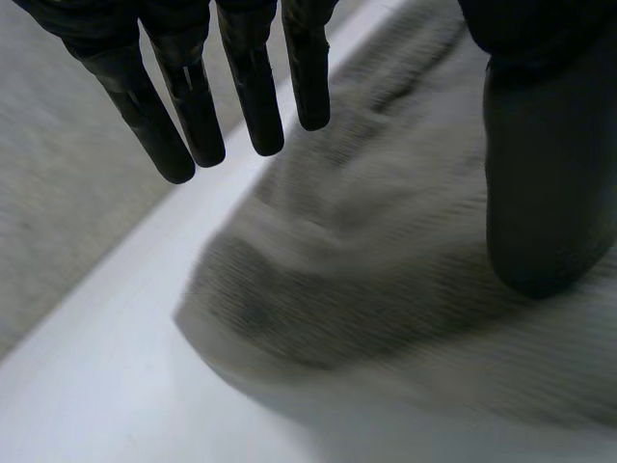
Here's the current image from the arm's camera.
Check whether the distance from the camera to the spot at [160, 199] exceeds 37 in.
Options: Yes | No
No

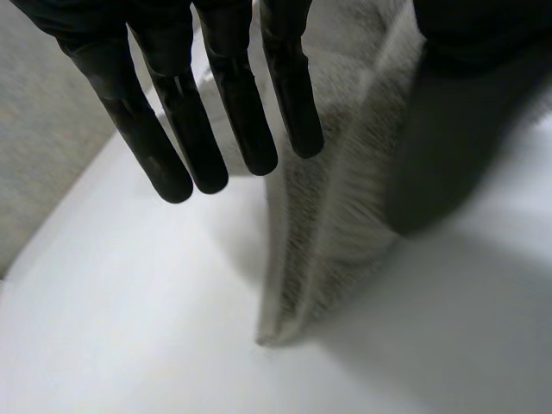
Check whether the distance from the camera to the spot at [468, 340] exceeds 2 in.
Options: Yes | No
Yes

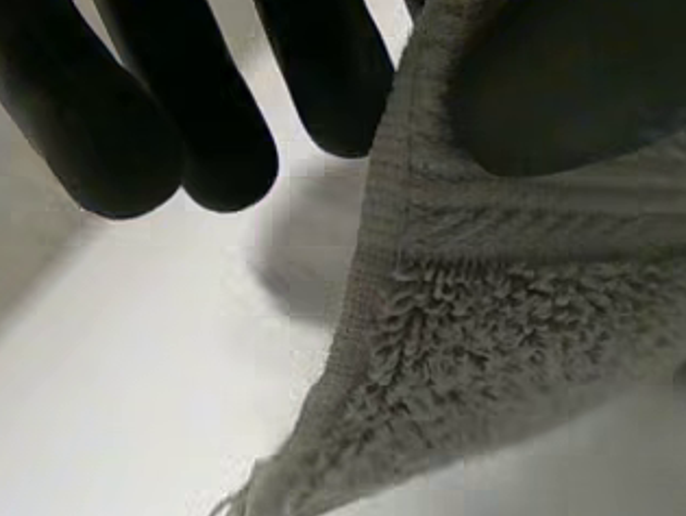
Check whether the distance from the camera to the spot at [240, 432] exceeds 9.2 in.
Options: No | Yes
Yes

